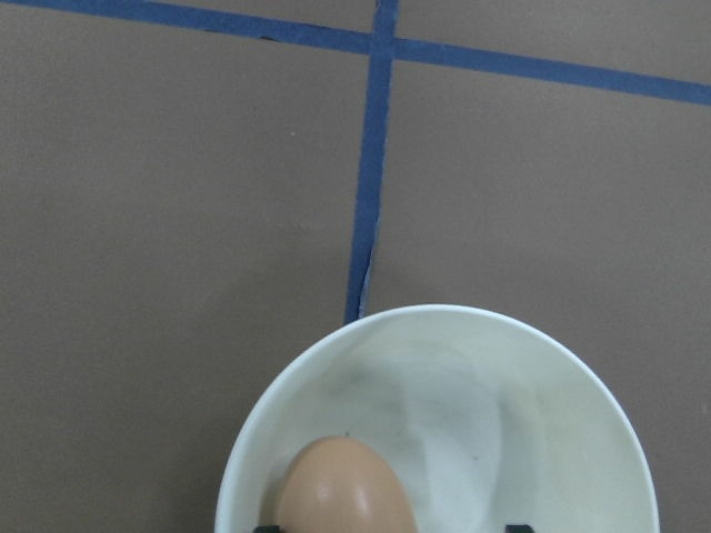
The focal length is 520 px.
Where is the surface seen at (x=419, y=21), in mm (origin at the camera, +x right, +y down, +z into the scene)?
(27, -106, 221)

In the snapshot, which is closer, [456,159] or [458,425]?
[458,425]

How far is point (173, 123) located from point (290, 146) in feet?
0.151

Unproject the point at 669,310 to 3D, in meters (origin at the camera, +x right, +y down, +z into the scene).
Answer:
(0.128, 0.017, 0.211)

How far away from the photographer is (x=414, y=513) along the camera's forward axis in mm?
186

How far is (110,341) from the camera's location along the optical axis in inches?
7.30

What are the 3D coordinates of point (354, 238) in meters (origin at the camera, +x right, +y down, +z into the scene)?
(0.000, -0.012, 0.202)

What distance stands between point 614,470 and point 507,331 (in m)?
0.060

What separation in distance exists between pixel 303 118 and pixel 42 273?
114mm

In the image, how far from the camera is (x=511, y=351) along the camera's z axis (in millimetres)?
177

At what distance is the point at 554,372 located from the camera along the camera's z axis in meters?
0.175

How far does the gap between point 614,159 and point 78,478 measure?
24.0cm

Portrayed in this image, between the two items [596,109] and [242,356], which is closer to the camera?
[242,356]

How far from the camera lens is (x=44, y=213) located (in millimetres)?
191

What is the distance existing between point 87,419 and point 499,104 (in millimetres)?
200

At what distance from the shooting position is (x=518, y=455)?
18.9cm

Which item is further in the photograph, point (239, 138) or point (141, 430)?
point (239, 138)

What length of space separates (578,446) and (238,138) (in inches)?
6.68

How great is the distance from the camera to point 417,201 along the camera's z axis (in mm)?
207

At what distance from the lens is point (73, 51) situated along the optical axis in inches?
7.97

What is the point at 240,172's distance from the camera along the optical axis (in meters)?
0.201
